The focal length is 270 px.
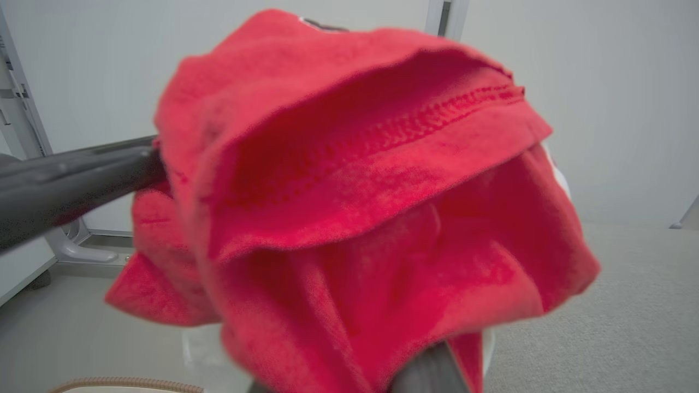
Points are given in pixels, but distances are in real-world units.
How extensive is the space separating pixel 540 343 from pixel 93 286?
0.99 m

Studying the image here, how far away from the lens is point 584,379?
0.25 m

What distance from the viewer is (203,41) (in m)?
0.59

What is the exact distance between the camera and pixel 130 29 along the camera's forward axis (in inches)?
22.61

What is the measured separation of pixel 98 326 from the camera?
60.3 centimetres

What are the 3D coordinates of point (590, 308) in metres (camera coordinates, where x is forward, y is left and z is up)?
(0.332, -0.312, -0.145)

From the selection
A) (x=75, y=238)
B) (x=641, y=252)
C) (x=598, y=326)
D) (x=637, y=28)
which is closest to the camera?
(x=598, y=326)

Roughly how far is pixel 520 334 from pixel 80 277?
3.379ft

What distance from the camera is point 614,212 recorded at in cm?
81.3

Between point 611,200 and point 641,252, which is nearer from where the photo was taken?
point 641,252

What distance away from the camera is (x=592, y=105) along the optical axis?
66.3 centimetres

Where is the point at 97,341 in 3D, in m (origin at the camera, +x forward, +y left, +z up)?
(0.572, 0.559, -0.326)

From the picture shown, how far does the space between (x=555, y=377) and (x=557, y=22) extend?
2.329 feet

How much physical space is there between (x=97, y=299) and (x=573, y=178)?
133.6 cm

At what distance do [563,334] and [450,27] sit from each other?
62.1 centimetres

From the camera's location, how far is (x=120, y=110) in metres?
0.66

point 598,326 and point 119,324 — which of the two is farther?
point 119,324

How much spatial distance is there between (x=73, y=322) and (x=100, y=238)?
25.6 cm

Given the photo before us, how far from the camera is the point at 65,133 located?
2.226 feet

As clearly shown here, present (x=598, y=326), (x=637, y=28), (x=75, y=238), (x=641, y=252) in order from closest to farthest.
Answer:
(x=598, y=326)
(x=641, y=252)
(x=637, y=28)
(x=75, y=238)

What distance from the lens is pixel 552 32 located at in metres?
0.59

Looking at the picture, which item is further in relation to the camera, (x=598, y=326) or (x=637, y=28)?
(x=637, y=28)

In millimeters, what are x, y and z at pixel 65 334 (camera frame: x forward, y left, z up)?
(575, 643, -317)
